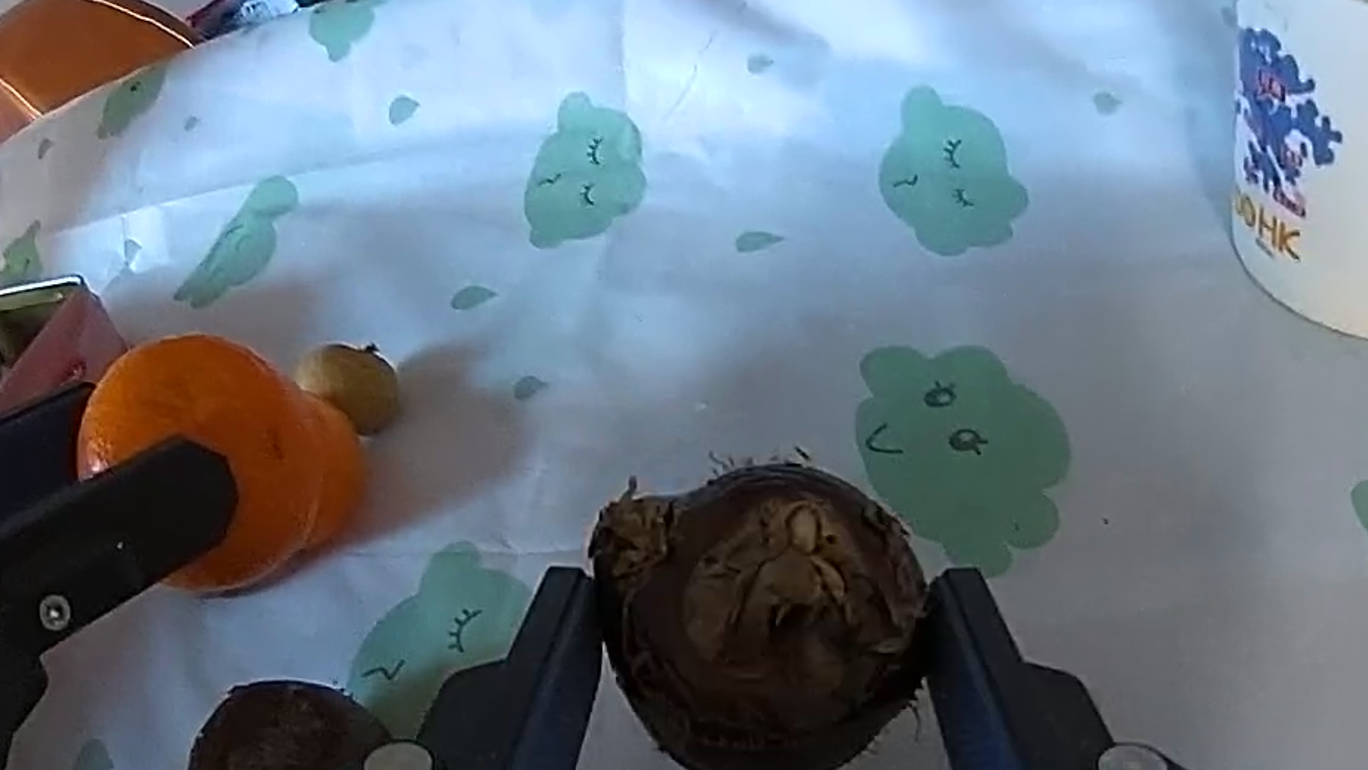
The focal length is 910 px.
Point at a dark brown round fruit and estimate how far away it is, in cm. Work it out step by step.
Pixel: (758, 604)
Opposite edges: (611, 661), (924, 591)
Size in the image = sqrt((924 - 611)^2 + (661 - 591)^2) = 321 px
Actual size ≈ 4.0 cm
Distance = focal length * actual size / size in the image = 910 * 4.0 / 321 = 11.3 cm
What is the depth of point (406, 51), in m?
0.326
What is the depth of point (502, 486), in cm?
20.2
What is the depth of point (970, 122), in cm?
27.8
